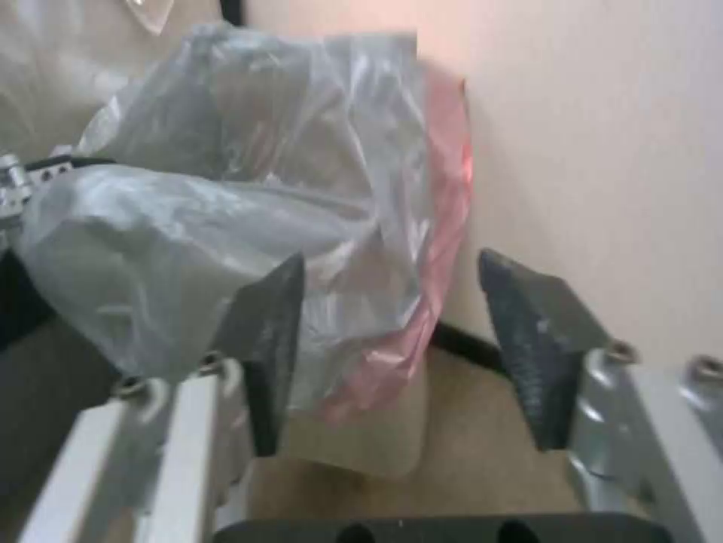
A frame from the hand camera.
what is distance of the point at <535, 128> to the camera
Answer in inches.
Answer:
Estimated at 23.4 in.
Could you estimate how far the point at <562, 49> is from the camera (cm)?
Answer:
Its depth is about 53.9 cm.
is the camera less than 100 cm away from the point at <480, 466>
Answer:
yes
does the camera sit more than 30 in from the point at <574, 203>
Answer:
no
